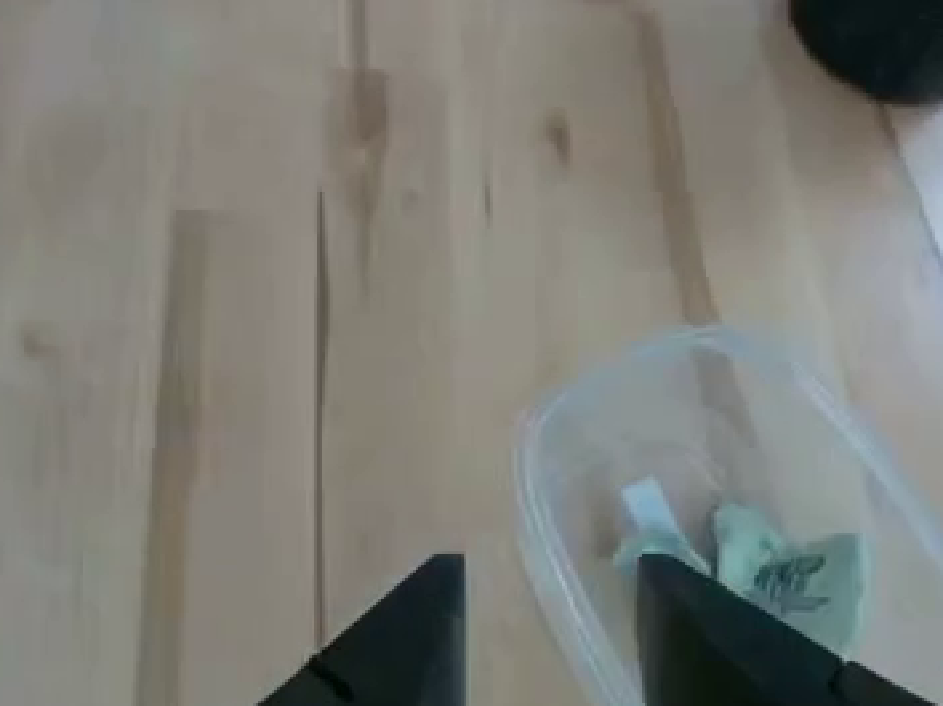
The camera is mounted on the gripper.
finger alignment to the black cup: Right 14.6 centimeters, up 8.9 centimeters
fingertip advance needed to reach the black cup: 26.4 centimeters
